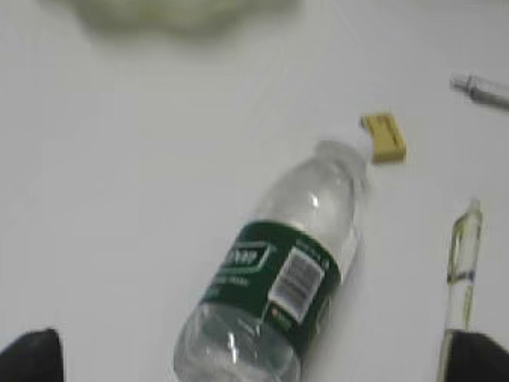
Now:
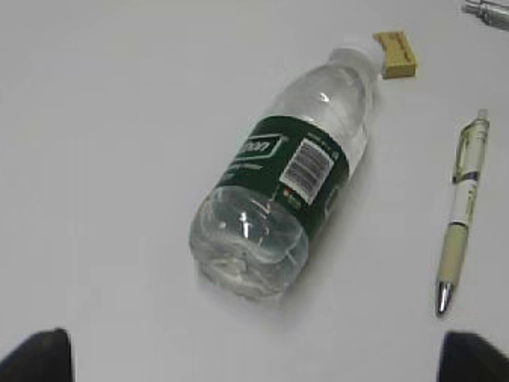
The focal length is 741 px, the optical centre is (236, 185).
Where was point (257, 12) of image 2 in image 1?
[241, 90]
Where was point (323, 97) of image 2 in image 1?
[312, 198]
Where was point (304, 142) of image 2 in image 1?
[293, 253]
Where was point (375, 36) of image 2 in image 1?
[362, 120]
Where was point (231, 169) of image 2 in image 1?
[217, 283]
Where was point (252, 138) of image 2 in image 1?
[239, 245]
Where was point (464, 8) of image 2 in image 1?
[453, 84]
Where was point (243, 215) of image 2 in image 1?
[231, 337]
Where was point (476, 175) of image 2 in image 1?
[471, 275]
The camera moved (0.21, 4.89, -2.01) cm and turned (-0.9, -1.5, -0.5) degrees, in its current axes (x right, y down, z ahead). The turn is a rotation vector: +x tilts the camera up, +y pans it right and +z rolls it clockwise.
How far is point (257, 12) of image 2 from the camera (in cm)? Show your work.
In image 1: (241, 90)
Lens distortion: small
Corrected for the turn = (241, 90) rotated by (0.9, 1.5, 0.5) degrees = (261, 78)
Shift in y = 78 - 12 = 66 px
Pixels from centre = 78 - 185 = -107 px
Depth = (focal length * move down - pixels from centre * move ahead) / shift = (741 * 4.89 - (-107) * (-2.01)) / 66 = (3623.49 - 215.07) / 66 = 3408.42 / 66 = 51.6 cm
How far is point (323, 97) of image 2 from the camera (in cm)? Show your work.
In image 1: (312, 198)
Lens distortion: small
Corrected for the turn = (312, 198) rotated by (0.9, 1.5, 0.5) degrees = (332, 187)
Shift in y = 187 - 97 = 90 px
Pixels from centre = 187 - 185 = 2 px
Depth = (focal length * move down - pixels from centre * move ahead) / shift = (741 * 4.89 - 2 * (-2.01)) / 90 = (3623.49 - (-4.02)) / 90 = 3627.51 / 90 = 40.3 cm
